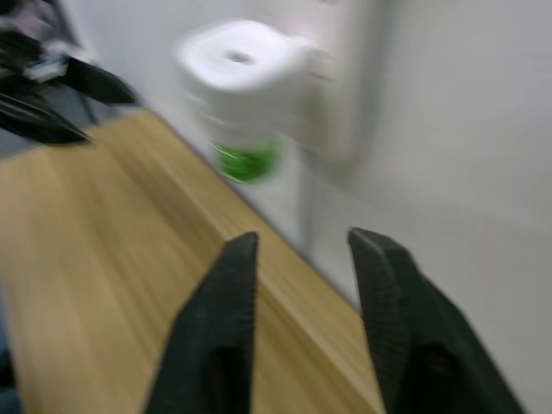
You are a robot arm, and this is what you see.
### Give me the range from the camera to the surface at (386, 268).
approximately 2.9 inches

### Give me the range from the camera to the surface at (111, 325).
approximately 13.3 inches

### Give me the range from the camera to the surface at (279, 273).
approximately 14.5 inches

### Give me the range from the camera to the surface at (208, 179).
approximately 19.2 inches

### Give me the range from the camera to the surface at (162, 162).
approximately 20.7 inches

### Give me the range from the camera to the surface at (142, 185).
approximately 19.2 inches

